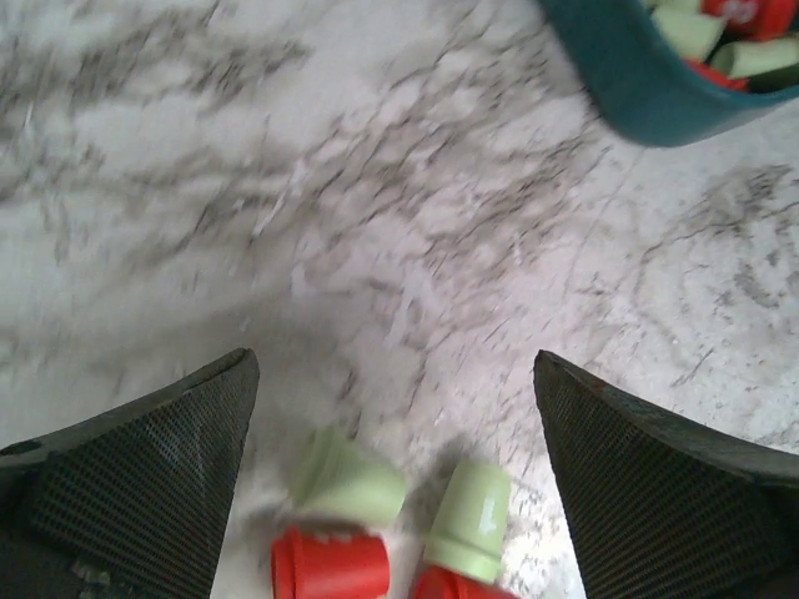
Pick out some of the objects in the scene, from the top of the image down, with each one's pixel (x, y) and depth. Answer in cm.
1. light green plastic cup: [694, 36], 28.2 cm
2. light green plastic cup: [743, 59], 29.0 cm
3. red plastic cup: [715, 76], 27.3 cm
4. teal plastic bin: [638, 84], 25.1 cm
5. light green plastic cup: [333, 477], 18.5 cm
6. light green plastic cup: [470, 524], 19.3 cm
7. red plastic cup: [302, 565], 17.6 cm

